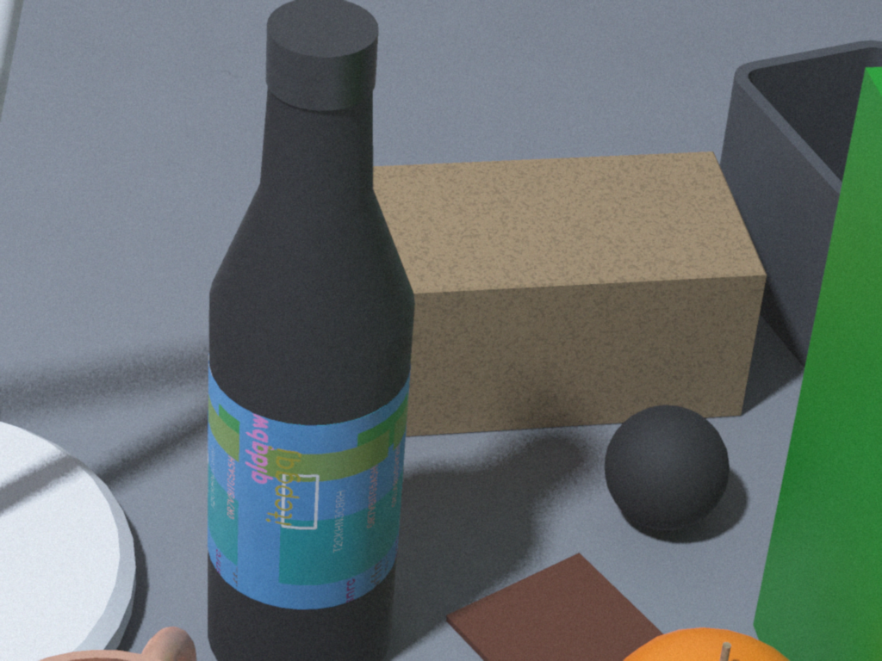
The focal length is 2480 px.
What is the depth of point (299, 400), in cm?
70.9
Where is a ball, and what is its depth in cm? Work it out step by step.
Position in the image: (667, 467)
Edge pixels: (604, 467), (729, 467)
Span in pixels = 729 - 604 = 125 px
Real span ≈ 4.2 cm
Distance from the camera = focal length * real span / span in pixels = 2480 * 4.2 / 125 = 83.3 cm
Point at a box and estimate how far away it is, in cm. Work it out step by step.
Position in the image: (572, 289)
Edge pixels: (565, 158), (581, 424)
Span in pixels = sqrt((581 - 565)^2 + (424 - 158)^2) = 266 px
Real span ≈ 9.8 cm
Distance from the camera = focal length * real span / span in pixels = 2480 * 9.8 / 266 = 91.4 cm
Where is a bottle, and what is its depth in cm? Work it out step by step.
Position in the image: (309, 367)
Edge pixels: (210, 329), (412, 332)
Span in pixels = sqrt((412 - 210)^2 + (332 - 329)^2) = 202 px
Real span ≈ 5.8 cm
Distance from the camera = focal length * real span / span in pixels = 2480 * 5.8 / 202 = 71.2 cm
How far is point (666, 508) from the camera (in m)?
0.834
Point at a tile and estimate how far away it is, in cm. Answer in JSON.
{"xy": [555, 618], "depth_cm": 81.8}
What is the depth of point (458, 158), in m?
1.024
